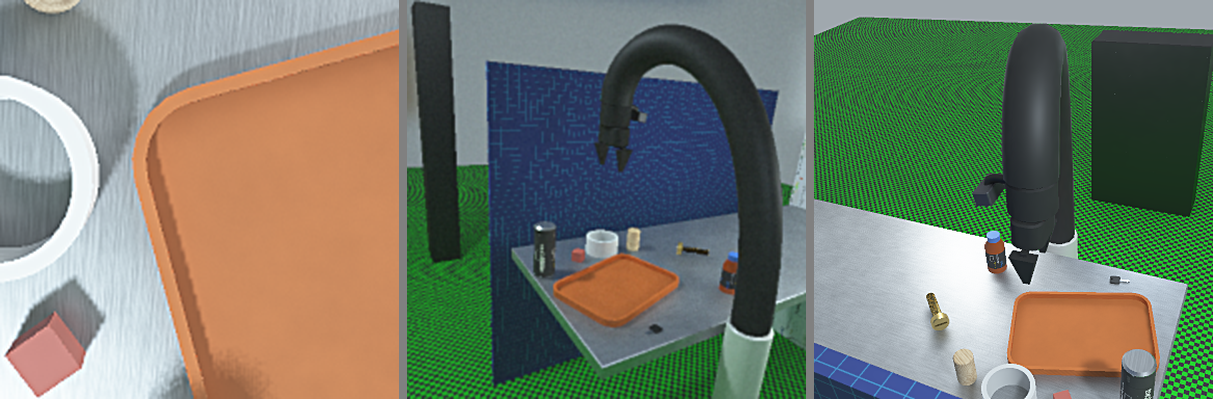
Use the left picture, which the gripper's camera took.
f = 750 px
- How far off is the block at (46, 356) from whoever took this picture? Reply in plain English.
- About 362 mm.
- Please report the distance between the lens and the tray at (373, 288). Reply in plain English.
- I'd say 396 mm.
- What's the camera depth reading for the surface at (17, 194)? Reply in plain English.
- It's about 382 mm away.
